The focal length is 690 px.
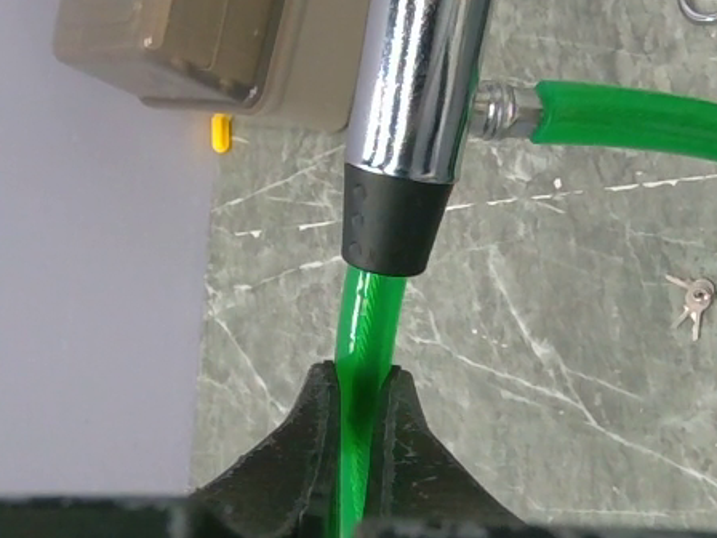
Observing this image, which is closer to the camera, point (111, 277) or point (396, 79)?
point (396, 79)

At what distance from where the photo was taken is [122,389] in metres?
0.74

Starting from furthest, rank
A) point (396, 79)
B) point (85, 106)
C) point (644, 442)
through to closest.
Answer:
point (85, 106), point (644, 442), point (396, 79)

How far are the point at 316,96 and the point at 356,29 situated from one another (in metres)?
0.08

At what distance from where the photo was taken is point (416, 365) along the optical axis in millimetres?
571

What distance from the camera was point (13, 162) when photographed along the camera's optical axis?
0.68 metres

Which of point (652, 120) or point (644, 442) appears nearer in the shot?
point (652, 120)

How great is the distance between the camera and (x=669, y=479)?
413 millimetres

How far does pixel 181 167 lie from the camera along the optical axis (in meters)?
0.80

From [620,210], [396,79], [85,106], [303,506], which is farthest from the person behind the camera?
[85,106]

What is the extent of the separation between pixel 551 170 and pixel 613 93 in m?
0.38

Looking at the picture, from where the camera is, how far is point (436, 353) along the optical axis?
1.834 feet

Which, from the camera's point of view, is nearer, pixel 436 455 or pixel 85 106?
pixel 436 455

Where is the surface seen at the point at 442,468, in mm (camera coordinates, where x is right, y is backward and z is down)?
(11, -90, 26)

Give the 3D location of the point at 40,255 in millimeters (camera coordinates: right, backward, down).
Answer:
(-307, -690, -12)

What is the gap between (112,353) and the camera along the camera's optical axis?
0.74 metres

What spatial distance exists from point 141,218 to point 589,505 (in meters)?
0.54

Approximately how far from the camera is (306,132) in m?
0.72

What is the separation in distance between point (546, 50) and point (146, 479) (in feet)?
1.94

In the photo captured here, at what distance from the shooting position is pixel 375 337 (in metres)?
0.14

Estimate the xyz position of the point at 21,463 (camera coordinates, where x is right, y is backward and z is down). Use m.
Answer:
(-0.321, -0.669, 0.187)

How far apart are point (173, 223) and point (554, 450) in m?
0.50

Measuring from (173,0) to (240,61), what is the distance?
0.228ft
